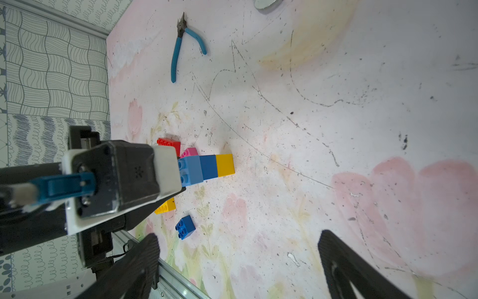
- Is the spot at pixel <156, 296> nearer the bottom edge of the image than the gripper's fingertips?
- Yes
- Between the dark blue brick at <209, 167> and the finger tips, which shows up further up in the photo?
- The dark blue brick at <209, 167>
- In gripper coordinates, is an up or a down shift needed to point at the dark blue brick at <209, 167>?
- Down
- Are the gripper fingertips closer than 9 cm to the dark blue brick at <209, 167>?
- No
